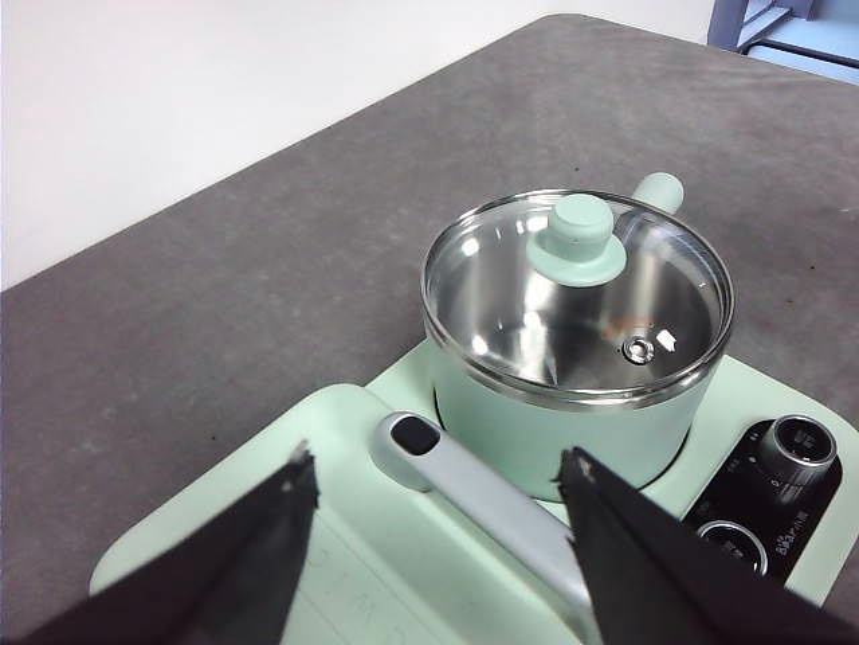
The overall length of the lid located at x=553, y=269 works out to 15.3cm.
